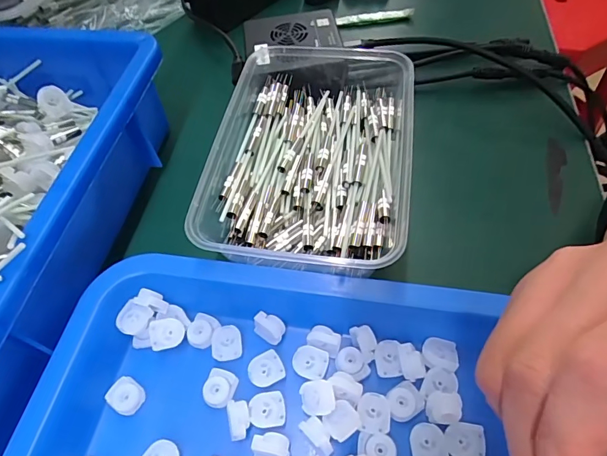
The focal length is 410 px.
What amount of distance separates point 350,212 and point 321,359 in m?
0.084

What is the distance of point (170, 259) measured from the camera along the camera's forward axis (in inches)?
9.56

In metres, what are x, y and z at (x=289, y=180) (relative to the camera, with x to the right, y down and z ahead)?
(-0.009, -0.031, 0.266)

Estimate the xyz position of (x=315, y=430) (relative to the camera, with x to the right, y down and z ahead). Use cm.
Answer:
(0.6, 9.9, 20.3)

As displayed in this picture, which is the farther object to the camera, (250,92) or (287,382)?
(250,92)

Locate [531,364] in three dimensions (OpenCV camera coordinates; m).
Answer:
(0.061, 0.036, 0.110)

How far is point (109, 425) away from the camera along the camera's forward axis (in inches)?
8.73

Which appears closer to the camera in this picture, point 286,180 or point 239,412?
point 239,412

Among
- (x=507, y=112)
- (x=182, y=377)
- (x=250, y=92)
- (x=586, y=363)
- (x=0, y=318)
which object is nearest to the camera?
(x=586, y=363)

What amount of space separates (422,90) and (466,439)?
0.906 ft

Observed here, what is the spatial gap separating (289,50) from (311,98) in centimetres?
3.6

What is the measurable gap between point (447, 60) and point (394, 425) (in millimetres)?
305

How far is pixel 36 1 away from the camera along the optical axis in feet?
1.213

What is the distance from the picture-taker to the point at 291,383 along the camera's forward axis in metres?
0.224

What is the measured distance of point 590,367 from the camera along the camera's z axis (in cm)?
9.3

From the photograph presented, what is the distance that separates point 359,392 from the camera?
0.211m

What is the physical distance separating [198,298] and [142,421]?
7.2cm

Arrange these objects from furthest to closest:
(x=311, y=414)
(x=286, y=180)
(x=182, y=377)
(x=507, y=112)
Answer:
(x=507, y=112), (x=286, y=180), (x=182, y=377), (x=311, y=414)

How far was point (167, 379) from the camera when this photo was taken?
235 mm

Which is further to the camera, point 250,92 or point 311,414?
point 250,92

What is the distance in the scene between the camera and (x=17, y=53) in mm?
312

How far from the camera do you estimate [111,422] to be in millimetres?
223

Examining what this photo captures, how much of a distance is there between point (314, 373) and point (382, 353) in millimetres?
39
